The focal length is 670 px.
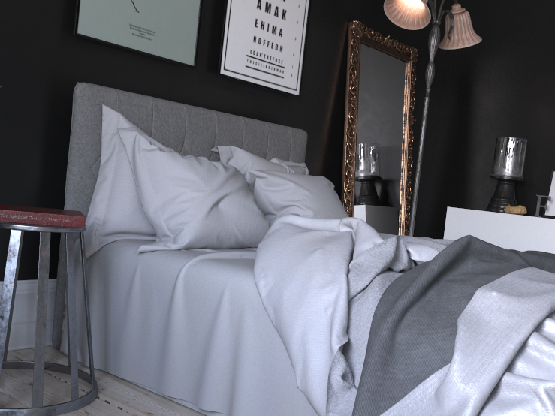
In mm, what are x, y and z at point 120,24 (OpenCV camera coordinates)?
(-797, -932, 3405)

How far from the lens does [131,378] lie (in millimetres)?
2829

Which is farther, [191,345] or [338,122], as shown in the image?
[338,122]

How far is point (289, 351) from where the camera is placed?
2113 mm

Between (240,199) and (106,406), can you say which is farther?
(240,199)

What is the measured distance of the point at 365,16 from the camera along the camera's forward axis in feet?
16.9

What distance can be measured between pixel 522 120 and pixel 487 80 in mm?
498

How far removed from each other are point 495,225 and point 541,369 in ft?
11.9

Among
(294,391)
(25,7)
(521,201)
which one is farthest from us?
(521,201)

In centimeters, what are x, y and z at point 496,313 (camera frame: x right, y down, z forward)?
(60, 29, 181)

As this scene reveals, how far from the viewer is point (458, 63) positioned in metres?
6.08

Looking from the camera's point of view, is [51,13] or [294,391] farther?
[51,13]

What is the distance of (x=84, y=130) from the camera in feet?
10.5

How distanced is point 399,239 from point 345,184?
101 inches

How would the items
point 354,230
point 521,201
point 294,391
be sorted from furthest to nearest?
point 521,201
point 354,230
point 294,391

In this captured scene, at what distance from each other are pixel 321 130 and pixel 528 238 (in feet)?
5.72

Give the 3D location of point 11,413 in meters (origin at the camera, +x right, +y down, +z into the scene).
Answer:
(-0.92, 0.71, 2.32)

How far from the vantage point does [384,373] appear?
1.81 meters

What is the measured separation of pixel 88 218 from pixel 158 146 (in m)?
0.48

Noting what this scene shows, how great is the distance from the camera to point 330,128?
495 centimetres

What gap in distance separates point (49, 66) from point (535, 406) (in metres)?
2.61

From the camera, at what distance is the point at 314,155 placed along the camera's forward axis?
4837 mm

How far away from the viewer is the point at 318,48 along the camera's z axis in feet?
15.5
